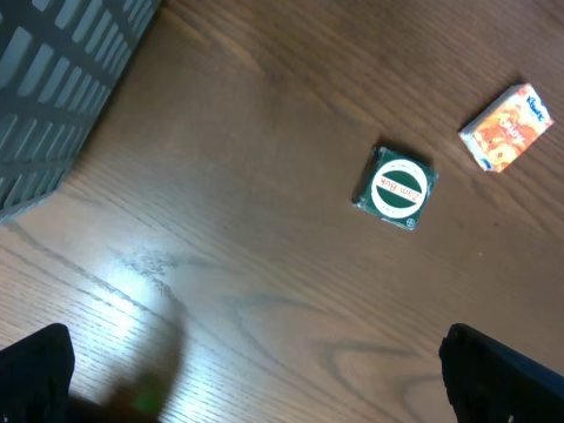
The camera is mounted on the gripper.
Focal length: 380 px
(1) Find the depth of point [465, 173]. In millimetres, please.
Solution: It's 412mm away.
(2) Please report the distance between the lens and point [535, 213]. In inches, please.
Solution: 16.9in.
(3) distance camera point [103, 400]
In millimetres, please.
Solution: 377mm, roughly.
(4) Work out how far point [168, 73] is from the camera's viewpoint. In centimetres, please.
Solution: Roughly 35.1cm from the viewpoint.
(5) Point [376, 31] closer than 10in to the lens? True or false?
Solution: False.
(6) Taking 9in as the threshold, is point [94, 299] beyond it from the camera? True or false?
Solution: True.
